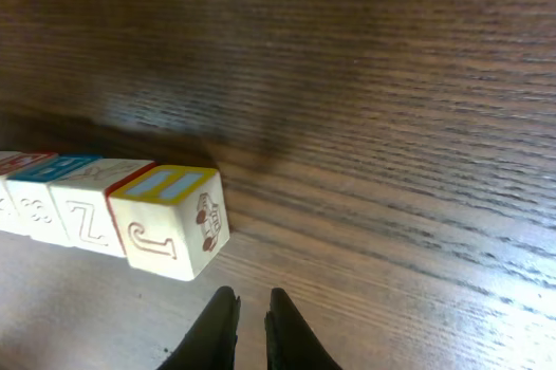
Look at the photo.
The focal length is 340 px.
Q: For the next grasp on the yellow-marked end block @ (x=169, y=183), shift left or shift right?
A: Left.
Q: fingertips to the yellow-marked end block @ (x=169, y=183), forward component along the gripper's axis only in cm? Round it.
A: 4 centimetres.
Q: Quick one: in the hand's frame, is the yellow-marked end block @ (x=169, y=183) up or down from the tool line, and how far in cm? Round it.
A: 2 centimetres up.
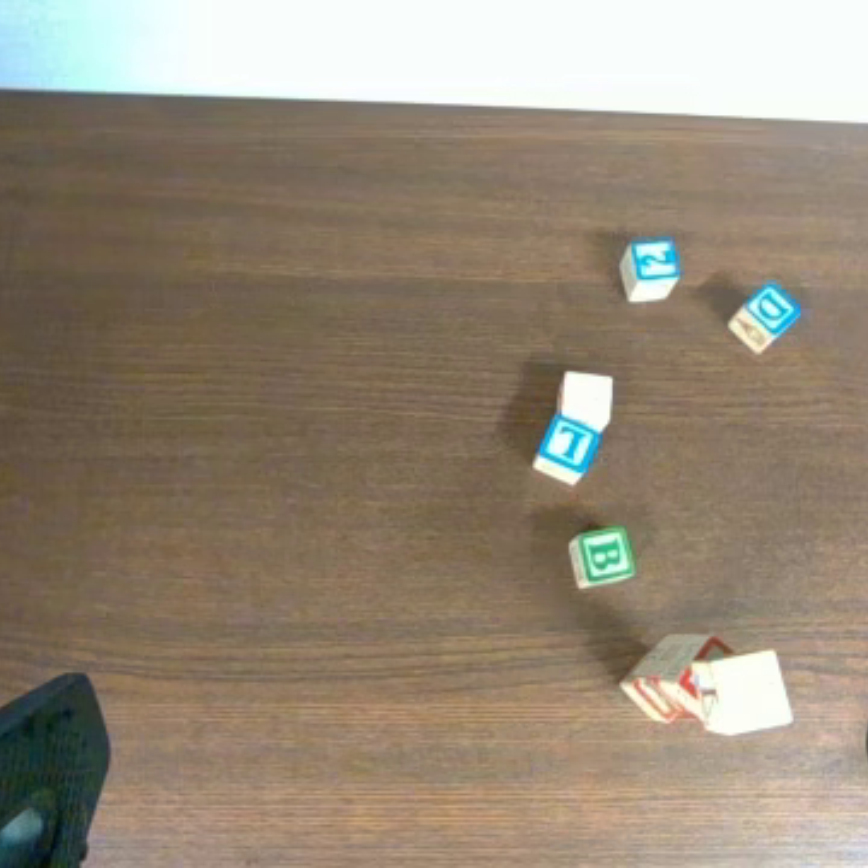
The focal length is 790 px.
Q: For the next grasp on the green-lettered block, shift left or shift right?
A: Right.
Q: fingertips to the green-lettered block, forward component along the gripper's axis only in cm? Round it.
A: 32 centimetres.
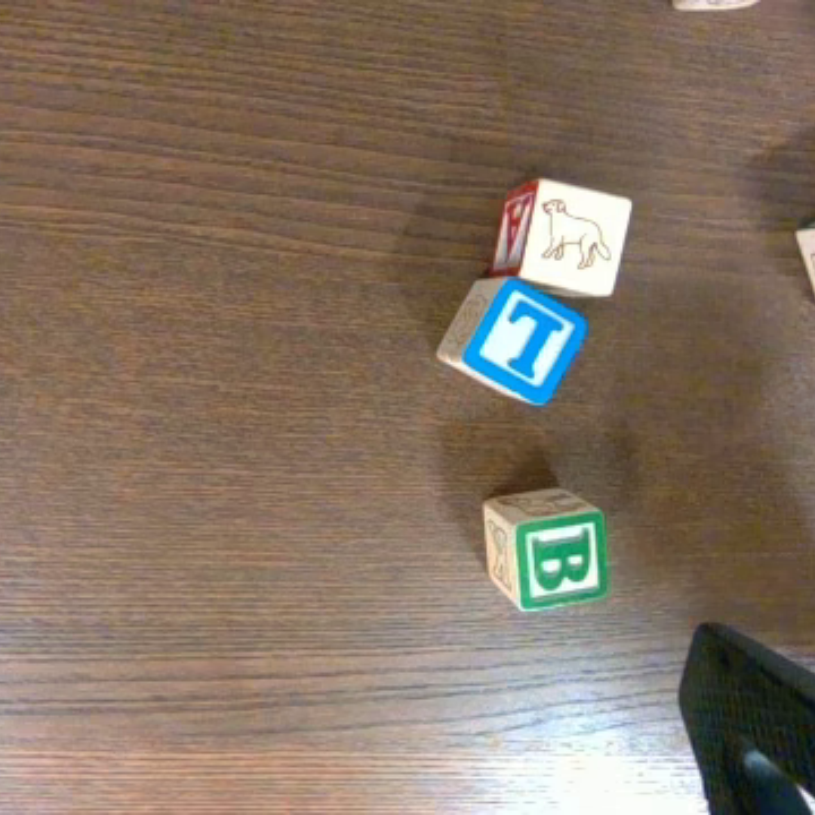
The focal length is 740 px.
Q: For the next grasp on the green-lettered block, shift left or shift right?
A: Right.
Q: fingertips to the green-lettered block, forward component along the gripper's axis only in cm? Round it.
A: 12 centimetres.
